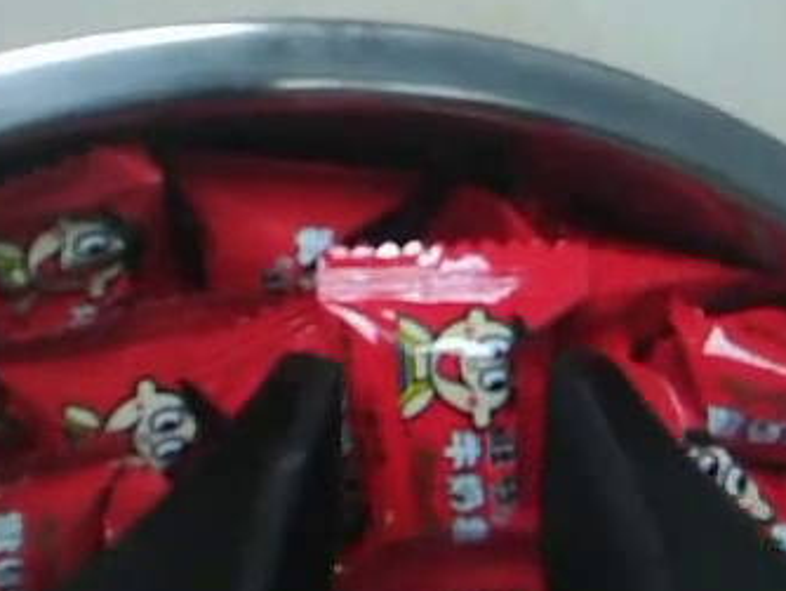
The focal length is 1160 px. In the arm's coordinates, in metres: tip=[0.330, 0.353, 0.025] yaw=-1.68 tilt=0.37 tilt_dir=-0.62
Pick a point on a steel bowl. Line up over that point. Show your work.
Steel bowl: pixel (683, 175)
Going straight down, the gripper lands at: (432, 411)
Error right in the picture ≈ 0.029 m
Error up in the picture ≈ 0.026 m
Picture right, in the arm's axes = (cos(yaw), sin(yaw)) = (cos(-1.68), sin(-1.68)) = (-0.109, -0.994)
Picture up, in the arm's axes = (-sin(yaw), cos(yaw)) = (0.994, -0.109)
Move = error right * picture right + error up * picture up = 0.029 * (-0.109, -0.994) + 0.026 * (0.994, -0.109) = (0.023, -0.032) m
Goal = tip + move = (0.330, 0.353) + (0.023, -0.032) = (0.353, 0.321) m
Distance to move = sqrt(0.023^2 + (-0.032)^2) = 0.039 m
Lined up before moving (within 0.02 m)? 0.039 >= 0.02, so no
